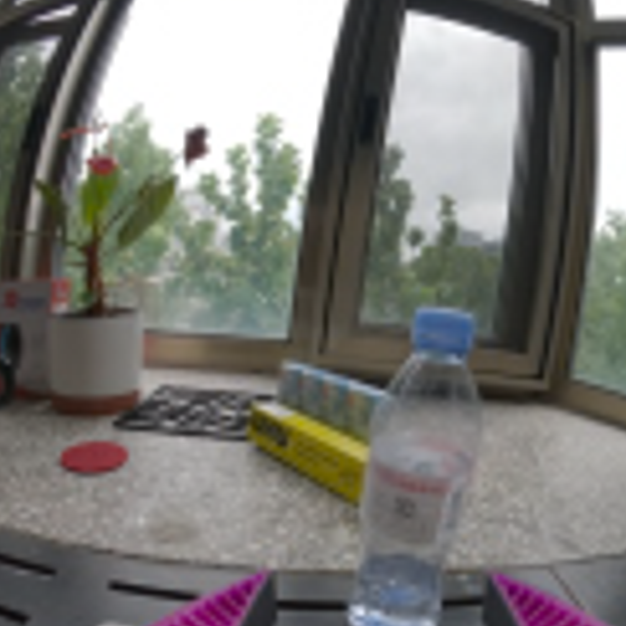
Which one is closer up, the spot at (289, 377) or the spot at (259, 397)?
spot at (289, 377)
Measure the straight-line distance from the spot at (531, 161) to the spot at (490, 459). In inches, please. Leave out the unit.
31.3
At what distance from the camera does the pale stone-like windowsill at pixel (577, 464) appear? In inches, please. Leave out the unit.
22.9
